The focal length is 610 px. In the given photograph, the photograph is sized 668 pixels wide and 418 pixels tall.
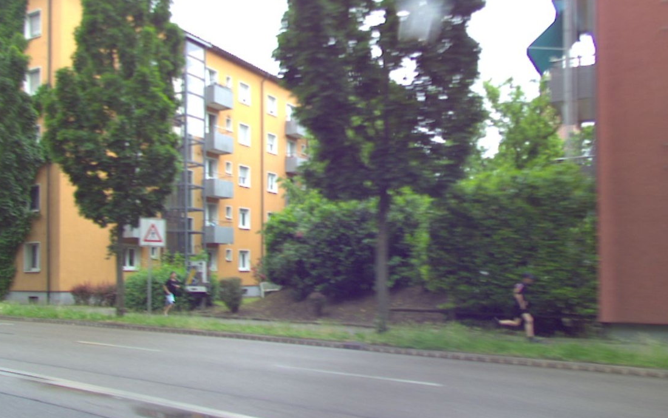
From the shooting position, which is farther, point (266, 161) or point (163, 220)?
point (266, 161)

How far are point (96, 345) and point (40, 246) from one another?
18.2 m

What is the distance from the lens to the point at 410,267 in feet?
61.9

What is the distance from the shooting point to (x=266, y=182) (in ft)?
143

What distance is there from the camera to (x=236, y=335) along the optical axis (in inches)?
571

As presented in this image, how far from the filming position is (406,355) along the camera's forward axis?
11434 millimetres

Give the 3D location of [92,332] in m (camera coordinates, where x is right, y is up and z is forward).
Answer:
(-6.88, -3.40, 17.04)

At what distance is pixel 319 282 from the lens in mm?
18852

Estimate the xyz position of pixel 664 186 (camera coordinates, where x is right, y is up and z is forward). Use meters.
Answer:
(6.38, 0.42, 11.76)

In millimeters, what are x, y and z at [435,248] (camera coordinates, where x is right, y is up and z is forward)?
(2559, -979, 15194)

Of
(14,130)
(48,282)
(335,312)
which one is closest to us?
(335,312)

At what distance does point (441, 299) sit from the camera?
16325mm

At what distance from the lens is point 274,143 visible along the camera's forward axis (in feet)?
147

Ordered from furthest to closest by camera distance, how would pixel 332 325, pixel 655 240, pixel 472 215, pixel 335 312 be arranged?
1. pixel 335 312
2. pixel 332 325
3. pixel 472 215
4. pixel 655 240

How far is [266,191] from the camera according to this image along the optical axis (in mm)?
43365

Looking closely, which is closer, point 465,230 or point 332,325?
point 465,230

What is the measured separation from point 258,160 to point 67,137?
2524 cm

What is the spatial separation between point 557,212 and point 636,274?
6.34ft

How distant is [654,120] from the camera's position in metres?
11.9

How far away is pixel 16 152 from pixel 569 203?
22.0 m

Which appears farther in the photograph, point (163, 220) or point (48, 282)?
point (48, 282)

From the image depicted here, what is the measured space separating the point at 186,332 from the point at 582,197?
10.0 m

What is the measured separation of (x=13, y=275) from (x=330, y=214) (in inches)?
777
